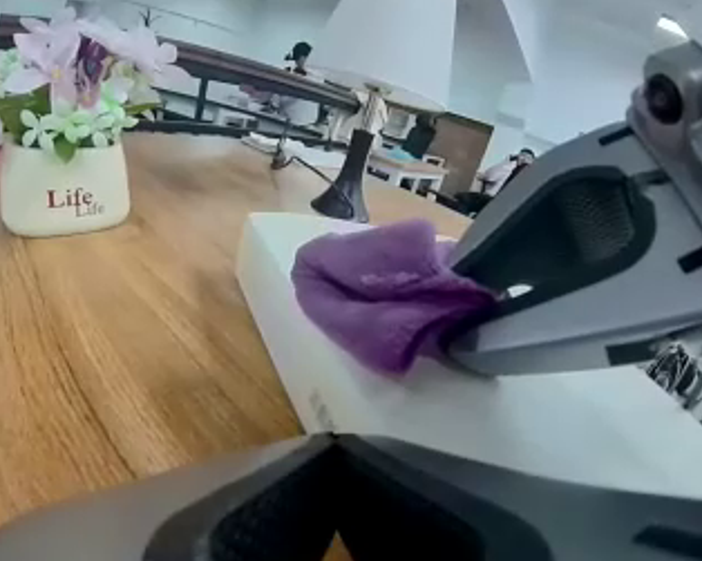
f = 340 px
Depth reading at the cloth at (x=390, y=291)? A rough figure will do.
Answer: 121 mm.
Depth reading at point (x=336, y=356)? A rough figure will do.
Answer: 146 mm.
Depth reading at point (x=419, y=421)? A rough figure will do.
Answer: 133 mm.
Depth reading at point (x=124, y=119)? A rough figure will do.
Answer: 210 mm.
Depth reading at point (x=247, y=65)? A rough figure will do.
Answer: 926 mm.
Depth reading at point (x=506, y=146)? A rough figure will do.
Answer: 4105 mm.
